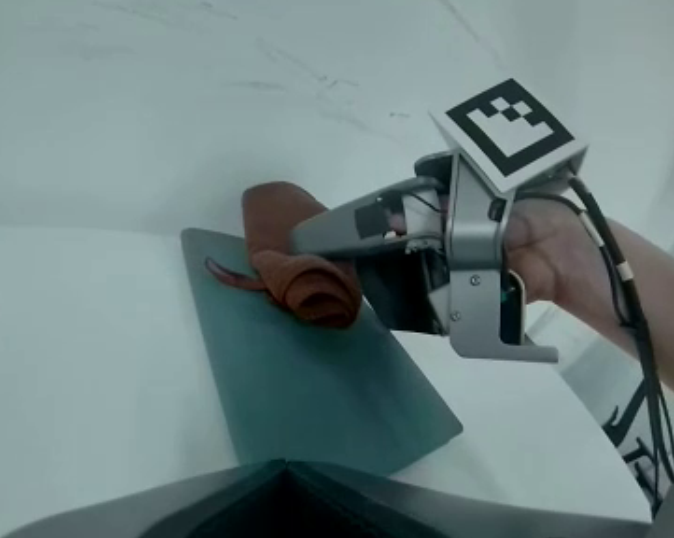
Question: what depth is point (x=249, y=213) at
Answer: about 23.3 cm

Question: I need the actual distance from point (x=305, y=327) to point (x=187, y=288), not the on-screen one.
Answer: about 8.8 cm

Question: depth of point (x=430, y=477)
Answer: about 14.5 cm

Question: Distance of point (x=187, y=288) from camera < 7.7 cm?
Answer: nope

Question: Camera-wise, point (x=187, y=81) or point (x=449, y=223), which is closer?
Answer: point (x=449, y=223)

